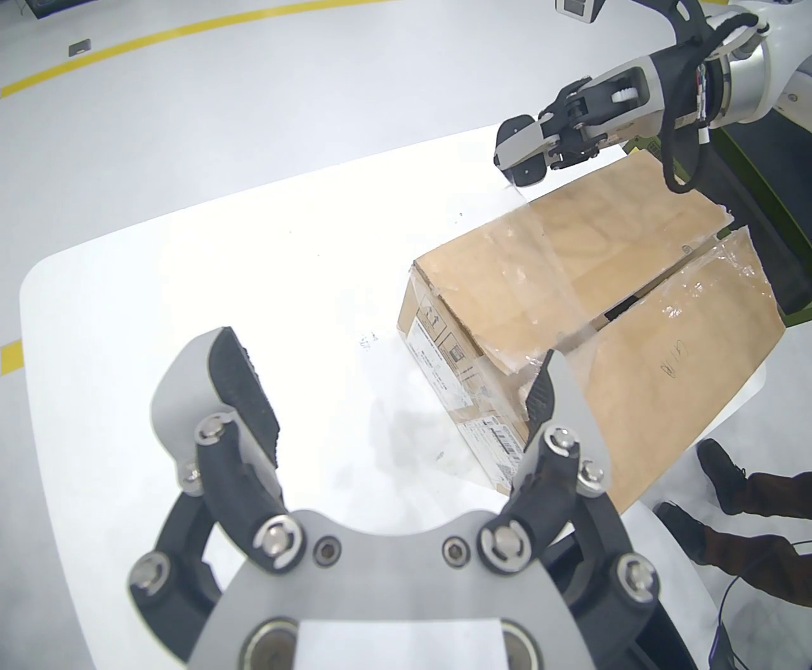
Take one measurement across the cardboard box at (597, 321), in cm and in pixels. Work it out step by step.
Actual size ≈ 23.8 cm
Opposite edges: (526, 205), (678, 455)
Size in pixels = sqrt((678 - 526)^2 + (455 - 205)^2) = 293 px
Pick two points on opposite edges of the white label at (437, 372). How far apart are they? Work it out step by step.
Actual size ≈ 10.0 cm
Opposite edges: (409, 330), (461, 408)
Size in pixels = sqrt((461 - 409)^2 + (408 - 330)^2) = 94 px
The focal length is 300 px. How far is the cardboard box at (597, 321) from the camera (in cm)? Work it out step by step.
Depth = focal length * actual size / size in pixels = 300 * 23.8 / 293 = 24.4 cm
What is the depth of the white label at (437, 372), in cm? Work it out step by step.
Depth = focal length * actual size / size in pixels = 300 * 10.0 / 94 = 31.9 cm
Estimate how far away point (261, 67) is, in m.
1.351
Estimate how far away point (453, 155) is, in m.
0.495
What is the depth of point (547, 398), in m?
0.103
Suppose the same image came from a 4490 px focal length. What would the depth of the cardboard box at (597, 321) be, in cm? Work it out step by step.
Depth = focal length * actual size / size in pixels = 4490 * 23.8 / 293 = 364.7 cm
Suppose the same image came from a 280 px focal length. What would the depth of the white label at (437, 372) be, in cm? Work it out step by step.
Depth = focal length * actual size / size in pixels = 280 * 10.0 / 94 = 29.8 cm
